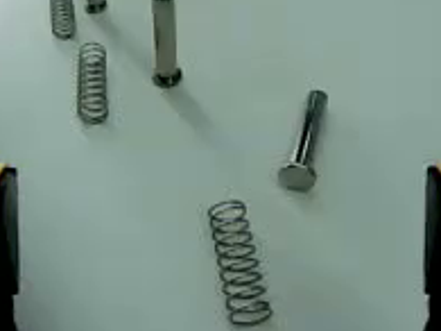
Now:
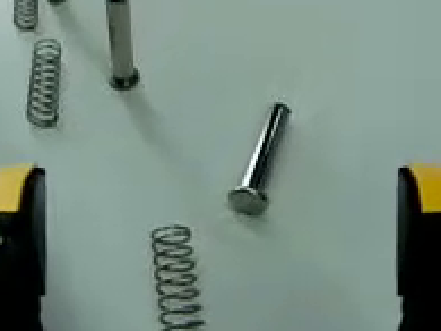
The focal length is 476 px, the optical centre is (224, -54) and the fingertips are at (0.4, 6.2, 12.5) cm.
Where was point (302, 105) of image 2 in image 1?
[333, 95]
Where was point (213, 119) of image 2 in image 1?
[253, 108]
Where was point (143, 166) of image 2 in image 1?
[190, 154]
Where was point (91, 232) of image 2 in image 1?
[146, 215]
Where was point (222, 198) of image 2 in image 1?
[271, 176]
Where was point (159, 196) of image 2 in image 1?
[207, 179]
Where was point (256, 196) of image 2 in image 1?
[306, 171]
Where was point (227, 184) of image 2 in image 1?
[274, 163]
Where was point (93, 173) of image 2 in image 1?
[143, 163]
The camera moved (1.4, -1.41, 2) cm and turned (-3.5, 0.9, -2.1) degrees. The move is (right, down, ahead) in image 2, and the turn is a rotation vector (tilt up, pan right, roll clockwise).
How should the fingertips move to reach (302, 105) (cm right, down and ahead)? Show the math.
In image 1: (333, 95)
Lens distortion: large, but it mostly cancels out here
Without the rotation = (333, 95) rotated by (3.5, -0.9, 2.1) degrees = (318, 67)
Disparity in y = 67 - 105 = -38 px
Pixels from centre = 67 - (-54) = 121 px
Depth = (focal length · move down - pixels from centre · move ahead) / disparity = (476 · (-1.41) - 121 · 2) / (-38) = (-671.16 - 242) / (-38) = -913.16 / (-38) = 24.0 cm
Right of the camera ≈ 4.2 cm
Down from the camera ≈ 8.4 cm
Offset = (right, down, depth) - fingertips = (4.2, 8.4, 24.0) - (0.4, 6.2, 12.5) = (3.8, 2.2, 11.5) cm
Would the fingertips close on that exact spot? no
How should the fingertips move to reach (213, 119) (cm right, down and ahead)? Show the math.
In image 1: (253, 108)
Lens distortion: small
Without the rotation = (253, 108) rotated by (3.5, -0.9, 2.1) degrees = (240, 77)
Disparity in y = 77 - 119 = -42 px
Pixels from centre = 77 - (-54) = 131 px
Depth = (focal length · move down - pixels from centre · move ahead) / disparity = (476 · (-1.41) - 131 · 2) / (-42) = (-671.16 - 262) / (-42) = -933.16 / (-42) = 22.2 cm
Right of the camera ≈ -0.5 cm
Down from the camera ≈ 8.4 cm
Offset = (right, down, depth) - fingertips = (-0.5, 8.4, 22.2) - (0.4, 6.2, 12.5) = (-0.9, 2.2, 9.7) cm
Would the fingertips close on that exact spot? no
